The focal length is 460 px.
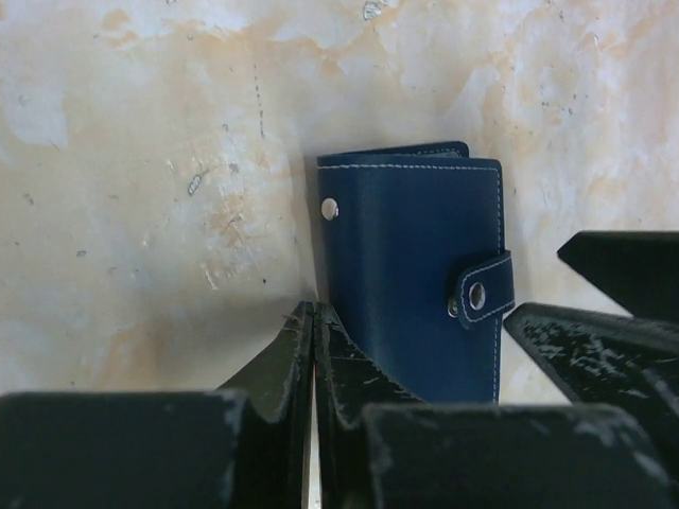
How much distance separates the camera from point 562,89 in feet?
0.725

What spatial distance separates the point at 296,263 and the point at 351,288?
0.021m

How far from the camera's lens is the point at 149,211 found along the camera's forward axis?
122 mm

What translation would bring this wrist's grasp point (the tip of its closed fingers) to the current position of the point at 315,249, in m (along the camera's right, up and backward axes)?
(0.001, 0.021, -0.005)

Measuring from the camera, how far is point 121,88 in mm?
115

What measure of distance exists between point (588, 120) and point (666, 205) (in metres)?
0.104

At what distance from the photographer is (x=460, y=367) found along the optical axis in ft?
0.560

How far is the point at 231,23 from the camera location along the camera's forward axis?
0.425 ft

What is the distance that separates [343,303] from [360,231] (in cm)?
2.4

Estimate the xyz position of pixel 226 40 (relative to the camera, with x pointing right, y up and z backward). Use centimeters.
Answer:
(-3.3, 6.1, -12.9)

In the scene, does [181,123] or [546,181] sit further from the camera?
[546,181]

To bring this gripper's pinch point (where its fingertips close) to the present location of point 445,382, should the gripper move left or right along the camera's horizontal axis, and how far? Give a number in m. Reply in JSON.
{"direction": "right", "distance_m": 0.047}

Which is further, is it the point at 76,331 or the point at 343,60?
the point at 343,60

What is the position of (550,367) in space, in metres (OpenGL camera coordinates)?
(0.062, -0.033, -0.137)

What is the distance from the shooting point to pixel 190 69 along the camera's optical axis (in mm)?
124

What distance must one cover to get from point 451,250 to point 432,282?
0.044ft

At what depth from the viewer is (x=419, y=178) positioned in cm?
15.0

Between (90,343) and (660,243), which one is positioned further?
(660,243)

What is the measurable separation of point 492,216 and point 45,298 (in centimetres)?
14.6

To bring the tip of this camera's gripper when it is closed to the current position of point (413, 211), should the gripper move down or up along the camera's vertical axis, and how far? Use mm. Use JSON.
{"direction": "up", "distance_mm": 33}

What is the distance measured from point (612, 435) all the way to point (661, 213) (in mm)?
314

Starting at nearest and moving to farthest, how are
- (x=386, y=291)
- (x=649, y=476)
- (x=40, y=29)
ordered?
(x=649, y=476), (x=40, y=29), (x=386, y=291)

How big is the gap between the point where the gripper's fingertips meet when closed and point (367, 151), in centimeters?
5.9

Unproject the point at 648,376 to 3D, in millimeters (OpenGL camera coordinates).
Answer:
(77, -31, -118)

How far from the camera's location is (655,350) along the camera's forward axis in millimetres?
115

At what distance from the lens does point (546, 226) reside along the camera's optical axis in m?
0.225

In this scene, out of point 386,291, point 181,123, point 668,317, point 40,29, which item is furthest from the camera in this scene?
point 668,317
